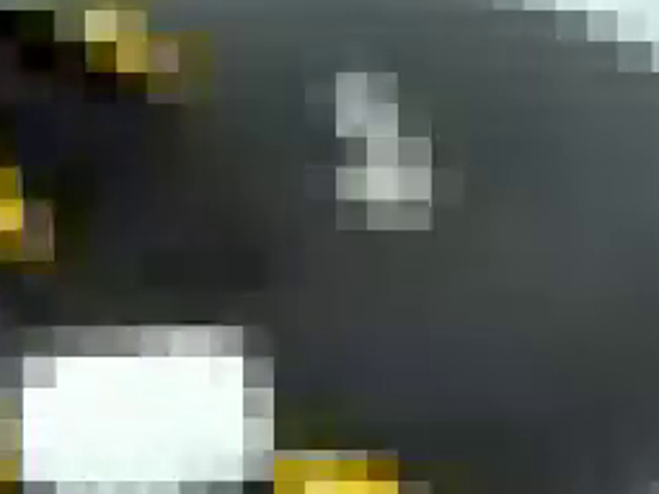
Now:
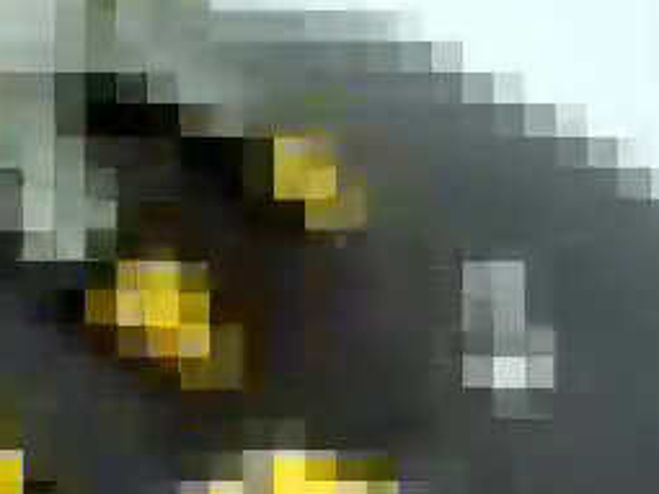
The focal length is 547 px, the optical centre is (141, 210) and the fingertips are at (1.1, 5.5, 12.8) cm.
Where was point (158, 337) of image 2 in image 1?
out of view
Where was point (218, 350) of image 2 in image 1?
[31, 222]
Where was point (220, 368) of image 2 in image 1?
[35, 240]
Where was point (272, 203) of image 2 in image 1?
[98, 78]
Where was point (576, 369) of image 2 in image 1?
[460, 174]
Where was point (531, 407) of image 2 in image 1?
[410, 219]
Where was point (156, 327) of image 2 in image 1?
out of view
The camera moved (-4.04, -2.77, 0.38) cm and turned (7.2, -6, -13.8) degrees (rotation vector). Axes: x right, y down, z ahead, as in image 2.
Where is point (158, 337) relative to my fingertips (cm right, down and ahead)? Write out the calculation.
Match in image 1: out of view, so can't triangulate
Estimated depth ≈ 18.3 cm
Right of the camera = (x - centre x) · depth / focal length = (158 - 141) · 18.3 / 547 = 0.6 cm
Down from the camera = (y - centre y) · depth / focal length = (337 - 210) · 18.3 / 547 = 4.2 cm
Offset = (right, down, depth) - fingertips = (0.6, 4.2, 18.3) - (1.1, 5.5, 12.8) = (-0.5, -1.3, 5.5) cm
Between the fingers? no
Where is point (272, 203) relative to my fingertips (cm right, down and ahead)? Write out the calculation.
Match in image 1: (98, 78)
Lens distortion: small
Without the rotation = (98, 78) rotated by (-7.2, 6, 13.8) degrees = (179, 149)
Disparity in x = 179 - 272 = -93 px
Pixels from centre = 179 - 141 = 38 px
Depth = (focal length · move right - pixels from centre · move ahead) / disparity = (547 · (-4.04) - 38 · 0.38) / (-93) = (-2209.88 - 14.44) / (-93) = -2224.32 / (-93) = 23.9 cm
Right of the camera ≈ 5.9 cm
Down from the camera ≈ -0.3 cm
Offset = (right, down, depth) - fingertips = (5.9, -0.3, 23.9) - (1.1, 5.5, 12.8) = (4.8, -5.8, 11.1) cm
Between the fingers? no
